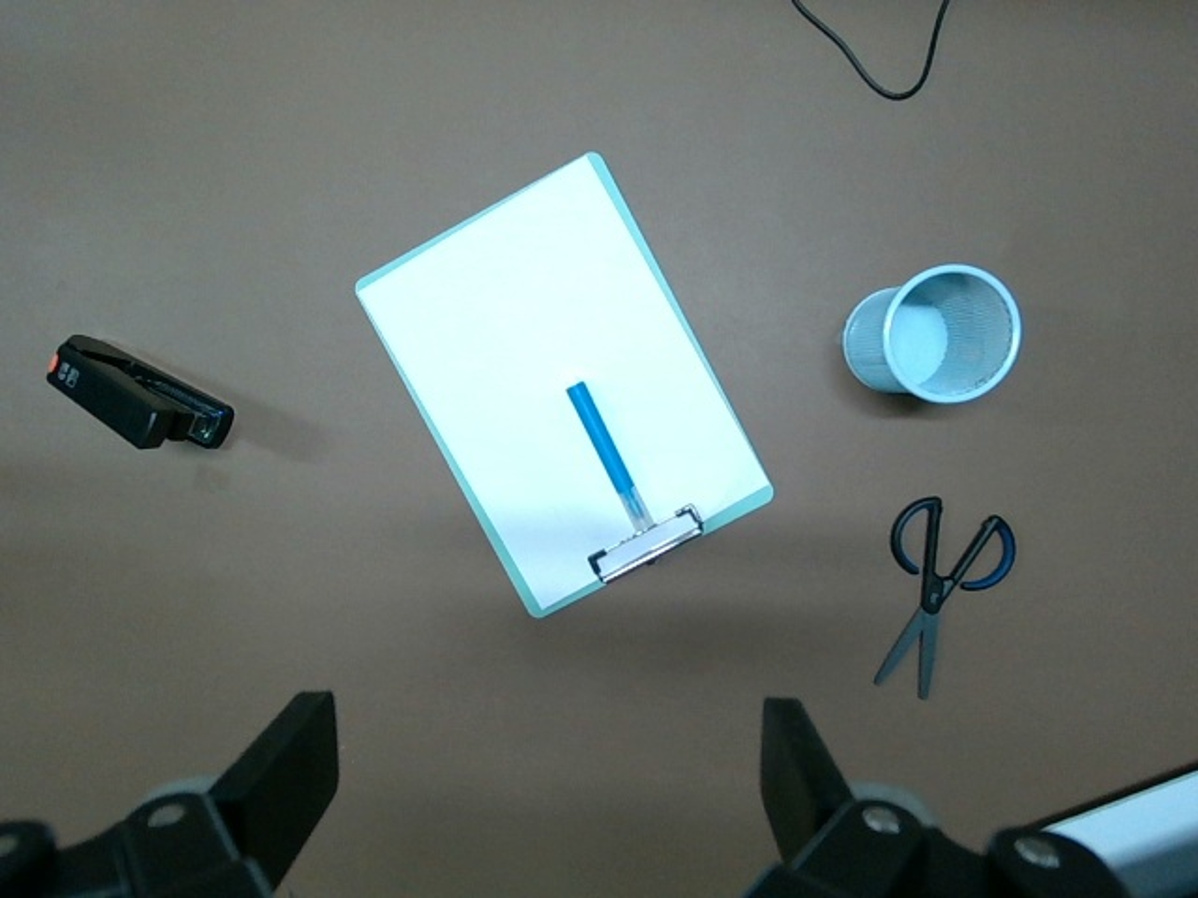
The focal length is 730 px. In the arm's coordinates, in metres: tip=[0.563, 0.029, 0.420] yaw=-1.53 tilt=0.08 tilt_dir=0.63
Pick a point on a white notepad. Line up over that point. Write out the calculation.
White notepad: pixel (543, 294)
Where the gripper would land: (609, 501)
Gap right in the image: about -0.049 m
Gap up in the image: about 0.165 m
Image right, in the arm's axes = (cos(yaw), sin(yaw)) = (cos(-1.53), sin(-1.53)) = (0.041, -0.999)
Image up, in the arm's axes = (-sin(yaw), cos(yaw)) = (0.999, 0.041)
Move = gap right * image right + gap up * image up = -0.049 * (0.041, -0.999) + 0.165 * (0.999, 0.041) = (0.163, 0.056) m
New position = tip + move = (0.563, 0.029) + (0.163, 0.056) = (0.726, 0.085) m
Length of the move = sqrt(0.163^2 + 0.056^2) = 0.172 m
Lined up already (within 0.02 m)? 0.172 >= 0.02, so no
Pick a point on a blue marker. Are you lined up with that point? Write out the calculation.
Blue marker: pixel (581, 393)
Where the gripper would land: (609, 501)
Gap right in the image: about -0.021 m
Gap up in the image: about 0.086 m
Image right, in the arm's axes = (cos(yaw), sin(yaw)) = (cos(-1.53), sin(-1.53)) = (0.041, -0.999)
Image up, in the arm's axes = (-sin(yaw), cos(yaw)) = (0.999, 0.041)
Move = gap right * image right + gap up * image up = -0.021 * (0.041, -0.999) + 0.086 * (0.999, 0.041) = (0.085, 0.025) m
New position = tip + move = (0.563, 0.029) + (0.085, 0.025) = (0.648, 0.054) m
Length of the move = sqrt(0.085^2 + 0.025^2) = 0.089 m
Lined up (within 0.02 m)? 0.089 >= 0.02, so no
